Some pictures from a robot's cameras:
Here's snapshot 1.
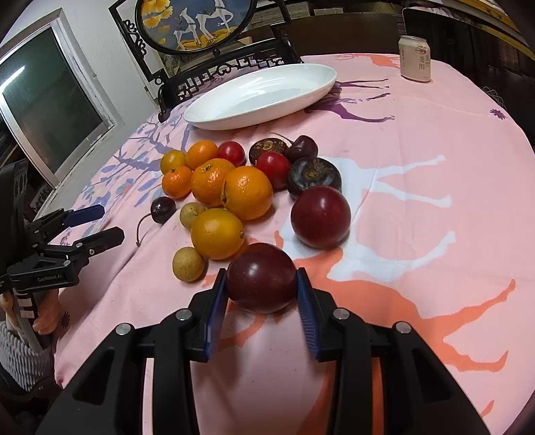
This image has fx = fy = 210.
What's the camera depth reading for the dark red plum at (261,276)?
10.0 cm
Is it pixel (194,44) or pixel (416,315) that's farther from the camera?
pixel (194,44)
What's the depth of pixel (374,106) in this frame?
22.6 cm
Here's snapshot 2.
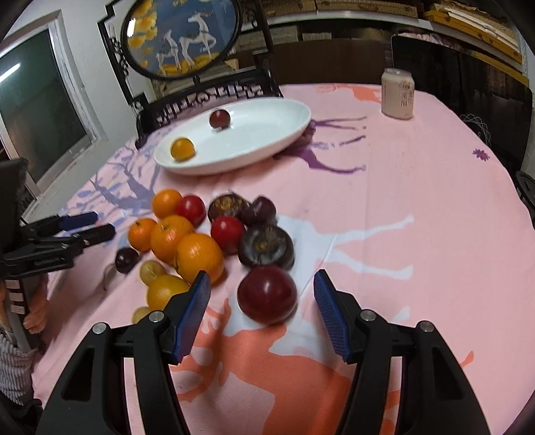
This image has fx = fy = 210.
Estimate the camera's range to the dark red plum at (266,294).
11.6 cm
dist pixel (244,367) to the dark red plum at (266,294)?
5.5 cm
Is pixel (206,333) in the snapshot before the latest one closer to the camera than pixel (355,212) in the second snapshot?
yes
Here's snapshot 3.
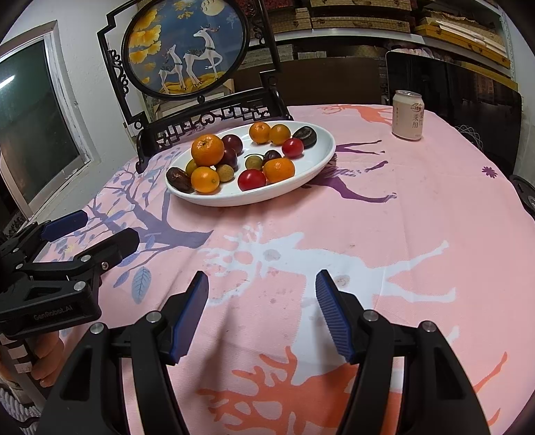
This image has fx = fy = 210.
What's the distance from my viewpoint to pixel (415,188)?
21.7 cm
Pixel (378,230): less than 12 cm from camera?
no
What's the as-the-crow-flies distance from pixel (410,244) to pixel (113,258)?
23.5 cm
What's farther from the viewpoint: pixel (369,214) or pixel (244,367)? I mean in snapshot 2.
pixel (369,214)
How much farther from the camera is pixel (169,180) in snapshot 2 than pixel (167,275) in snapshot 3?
9.7 cm
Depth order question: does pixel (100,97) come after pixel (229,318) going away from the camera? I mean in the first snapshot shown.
yes
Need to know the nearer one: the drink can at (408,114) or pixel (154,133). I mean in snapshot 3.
the drink can at (408,114)
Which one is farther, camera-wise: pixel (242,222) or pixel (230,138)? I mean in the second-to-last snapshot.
pixel (230,138)
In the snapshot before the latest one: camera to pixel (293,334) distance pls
12.3 cm
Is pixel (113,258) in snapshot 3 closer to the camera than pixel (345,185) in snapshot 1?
yes
